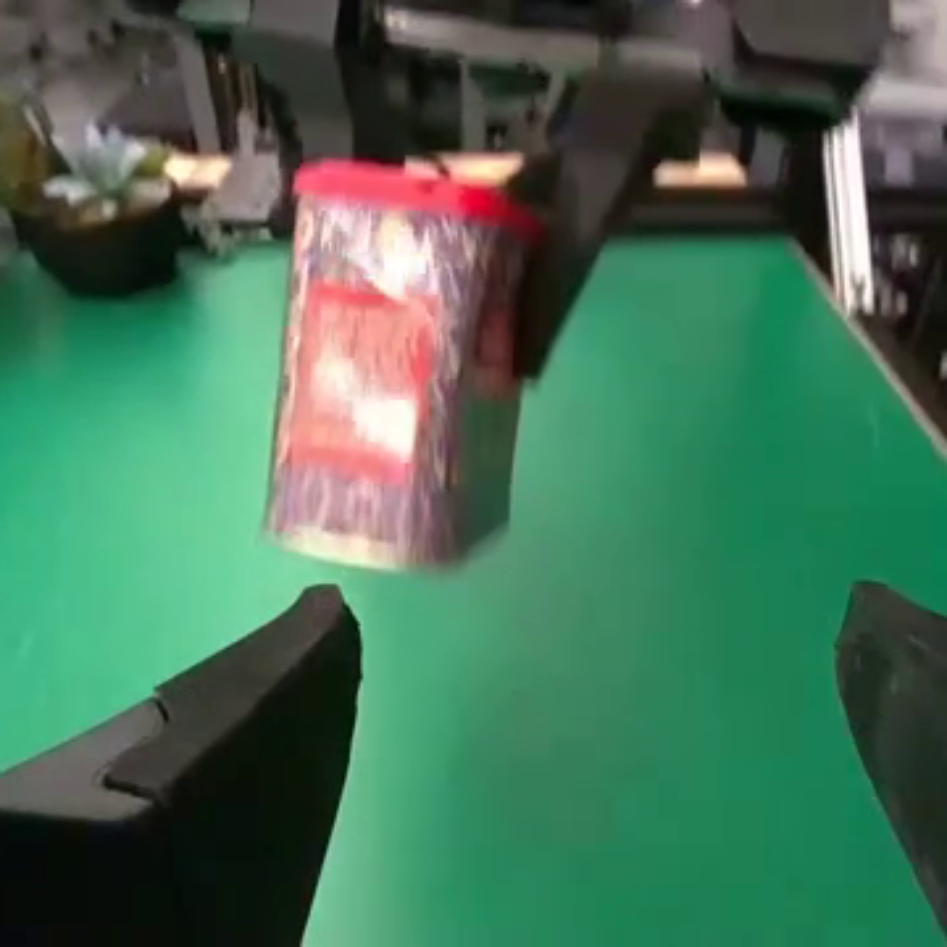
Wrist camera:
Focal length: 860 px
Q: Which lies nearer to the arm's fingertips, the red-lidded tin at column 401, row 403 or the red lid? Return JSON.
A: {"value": "red-lidded tin"}
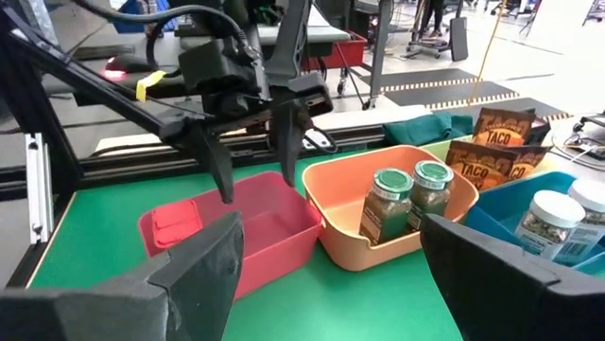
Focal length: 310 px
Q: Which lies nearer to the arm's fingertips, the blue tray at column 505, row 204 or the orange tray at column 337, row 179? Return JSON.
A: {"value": "orange tray"}
